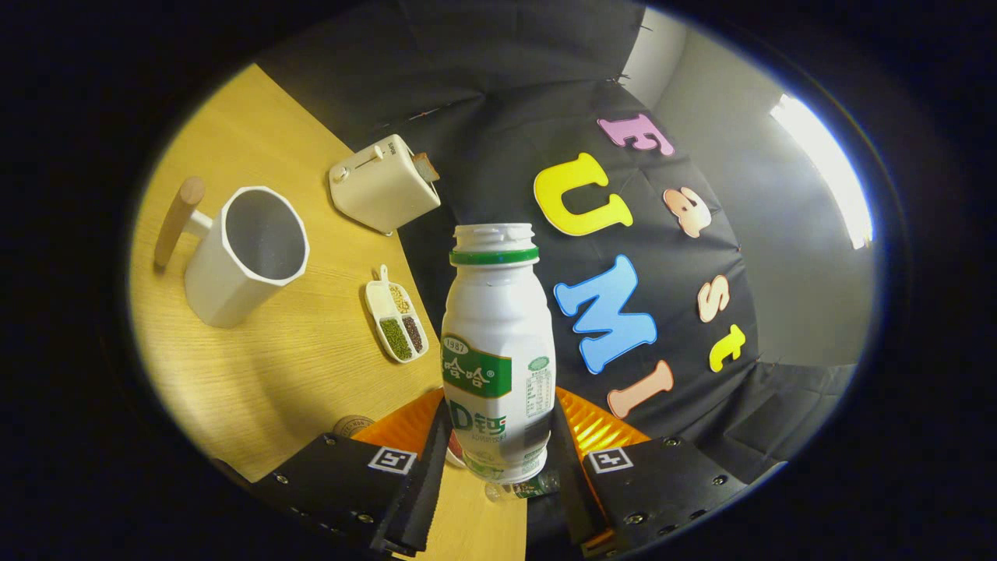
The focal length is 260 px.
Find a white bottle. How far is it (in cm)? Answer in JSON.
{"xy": [498, 335], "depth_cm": 10.0}
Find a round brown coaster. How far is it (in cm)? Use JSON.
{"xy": [352, 426], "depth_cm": 23.4}
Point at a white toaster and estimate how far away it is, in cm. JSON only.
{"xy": [383, 183], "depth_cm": 50.4}
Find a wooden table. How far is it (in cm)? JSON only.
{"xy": [312, 382], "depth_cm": 22.6}
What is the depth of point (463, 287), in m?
0.10
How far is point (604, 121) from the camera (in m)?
0.93
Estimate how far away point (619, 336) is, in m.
0.80
